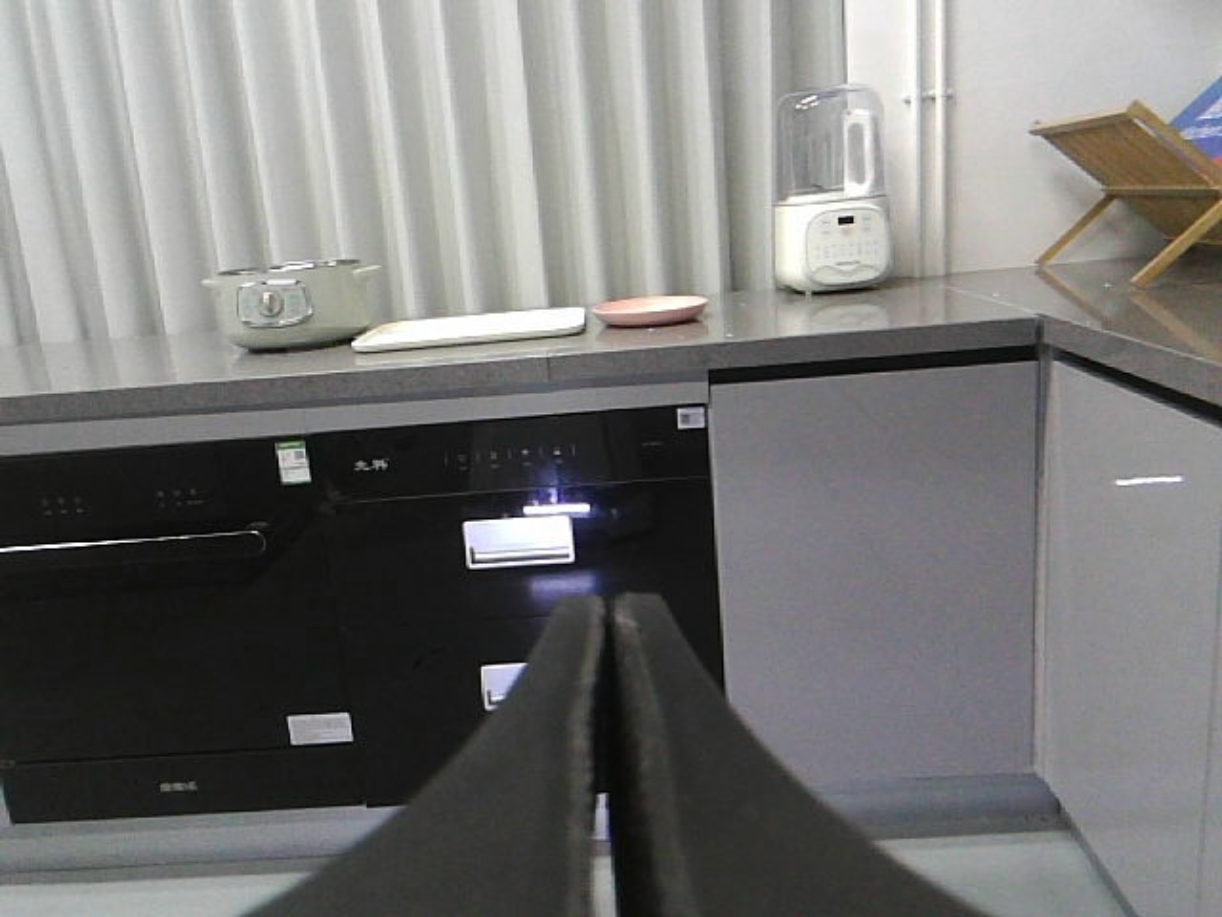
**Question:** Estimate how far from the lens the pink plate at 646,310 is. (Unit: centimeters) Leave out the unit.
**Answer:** 151

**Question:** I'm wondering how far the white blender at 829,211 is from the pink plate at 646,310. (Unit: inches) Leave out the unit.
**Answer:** 17

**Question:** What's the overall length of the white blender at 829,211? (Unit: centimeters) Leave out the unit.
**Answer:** 36

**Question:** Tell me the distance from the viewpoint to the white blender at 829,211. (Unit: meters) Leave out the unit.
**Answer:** 1.69

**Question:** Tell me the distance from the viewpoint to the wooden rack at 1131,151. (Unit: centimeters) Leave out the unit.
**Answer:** 155

